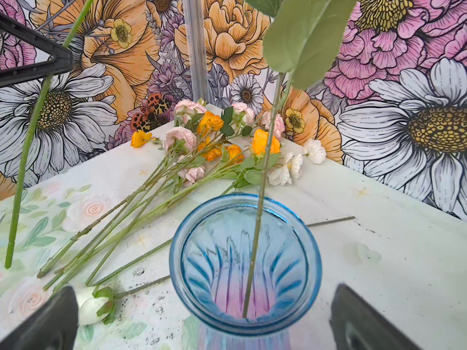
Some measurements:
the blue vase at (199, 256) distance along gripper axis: 8.5 centimeters
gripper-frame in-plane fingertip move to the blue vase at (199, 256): left 0.1 centimeters; down 7.2 centimeters
